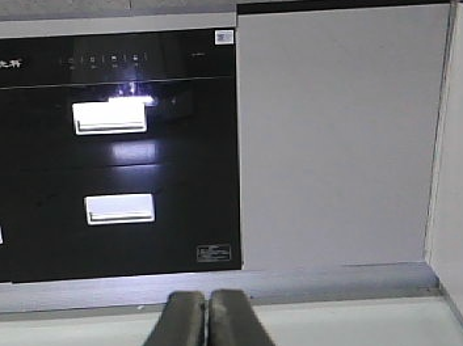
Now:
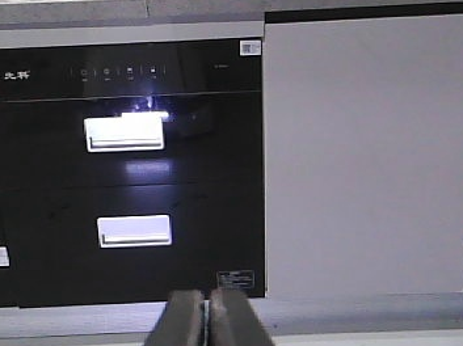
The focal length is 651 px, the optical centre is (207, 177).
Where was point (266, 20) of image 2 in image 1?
[238, 11]
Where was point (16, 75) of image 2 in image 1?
[8, 63]
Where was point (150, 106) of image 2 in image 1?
[133, 92]
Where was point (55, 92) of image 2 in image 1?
[45, 79]
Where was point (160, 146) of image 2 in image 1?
[143, 128]
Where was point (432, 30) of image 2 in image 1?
[388, 20]
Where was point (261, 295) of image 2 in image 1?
[238, 268]
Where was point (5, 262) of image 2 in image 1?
out of view
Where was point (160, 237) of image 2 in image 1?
[143, 214]
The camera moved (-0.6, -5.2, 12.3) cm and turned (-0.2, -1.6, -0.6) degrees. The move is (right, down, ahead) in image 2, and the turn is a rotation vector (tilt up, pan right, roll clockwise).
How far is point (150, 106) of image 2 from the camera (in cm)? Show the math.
Match in image 1: (133, 92)
Lens distortion: small
Without the rotation = (133, 92) rotated by (0.2, 1.6, 0.6) degrees = (152, 89)
Shift in y = 89 - 106 = -17 px
Pixels from centre = 89 - 177 = -88 px
Depth = (focal length · move down - pixels from centre · move ahead) / shift = (651 · (-5.2) - (-88) · 12.3) / (-17) = (-3385.2 - (-1082.4)) / (-17) = -2302.8 / (-17) = 135.5 cm
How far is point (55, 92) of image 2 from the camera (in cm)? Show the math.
Match in image 1: (45, 79)
Lens distortion: small
Without the rotation = (45, 79) rotated by (0.2, 1.6, 0.6) degrees = (65, 76)
Shift in y = 76 - 92 = -16 px
Pixels from centre = 76 - 177 = -101 px
Depth = (focal length · move down - pixels from centre · move ahead) / shift = (651 · (-5.2) - (-101) · 12.3) / (-16) = (-3385.2 - (-1242.3)) / (-16) = -2142.9 / (-16) = 133.9 cm
